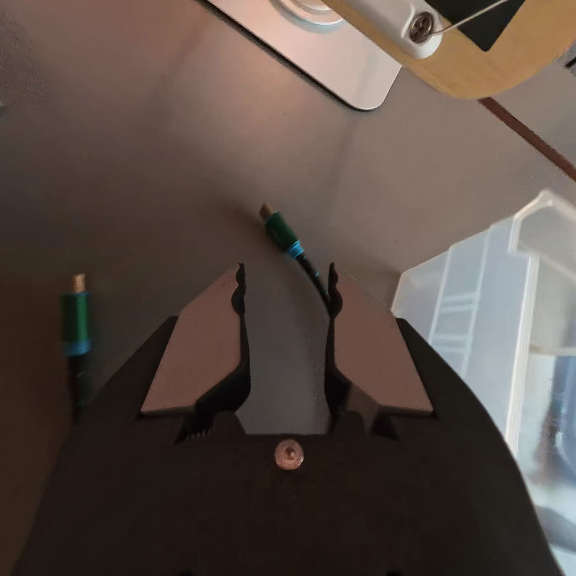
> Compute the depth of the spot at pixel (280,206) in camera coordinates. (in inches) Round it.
7 in or so.
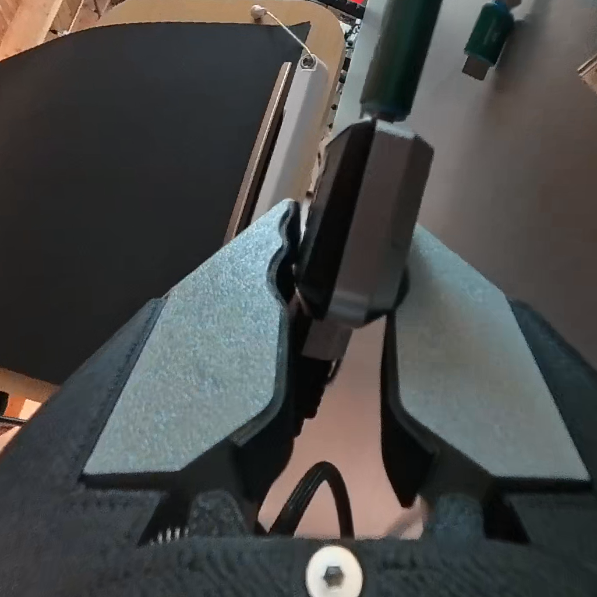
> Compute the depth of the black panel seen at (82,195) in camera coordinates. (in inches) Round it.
14 in or so.
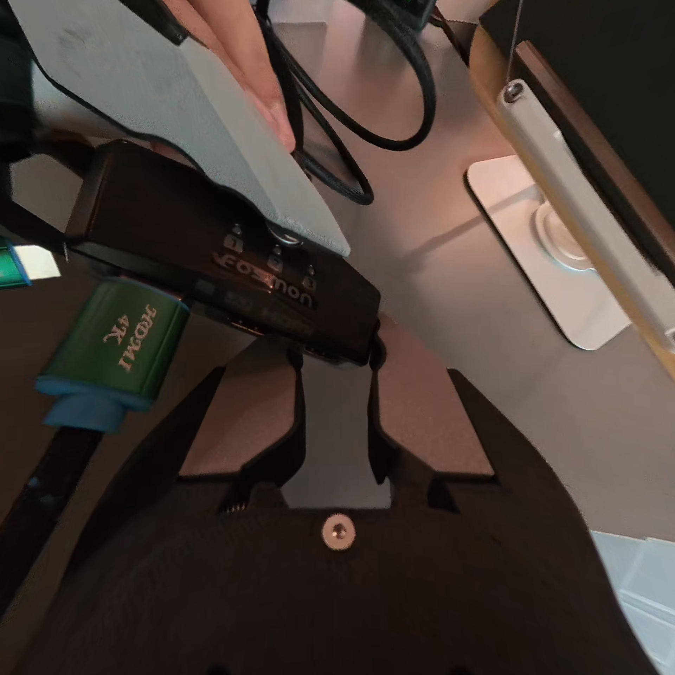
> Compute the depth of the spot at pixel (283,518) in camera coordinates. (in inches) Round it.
2 in or so.
